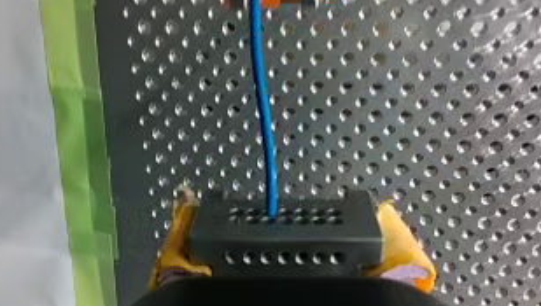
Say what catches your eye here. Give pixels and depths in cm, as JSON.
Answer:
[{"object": "black connector", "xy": [286, 233], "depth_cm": 10.9}]

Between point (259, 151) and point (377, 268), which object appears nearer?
point (377, 268)

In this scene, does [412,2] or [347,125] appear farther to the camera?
[347,125]

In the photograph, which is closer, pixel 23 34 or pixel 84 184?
pixel 23 34

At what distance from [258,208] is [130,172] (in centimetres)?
31.3

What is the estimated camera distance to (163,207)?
42.1cm

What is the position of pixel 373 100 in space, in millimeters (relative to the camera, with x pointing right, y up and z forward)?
(70, 36, 357)

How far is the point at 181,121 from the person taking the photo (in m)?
0.388

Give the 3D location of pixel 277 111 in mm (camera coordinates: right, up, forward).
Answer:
(5, 30, 371)

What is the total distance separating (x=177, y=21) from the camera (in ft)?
1.175

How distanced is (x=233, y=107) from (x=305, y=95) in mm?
54

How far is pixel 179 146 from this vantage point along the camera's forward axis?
1.300 feet

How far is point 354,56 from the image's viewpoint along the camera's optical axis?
34.7 cm

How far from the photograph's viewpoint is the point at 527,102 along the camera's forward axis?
1.117 feet

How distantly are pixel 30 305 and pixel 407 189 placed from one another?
358 mm

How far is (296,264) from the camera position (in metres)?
0.108

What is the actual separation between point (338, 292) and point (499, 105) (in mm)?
302

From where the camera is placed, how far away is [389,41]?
0.340 meters
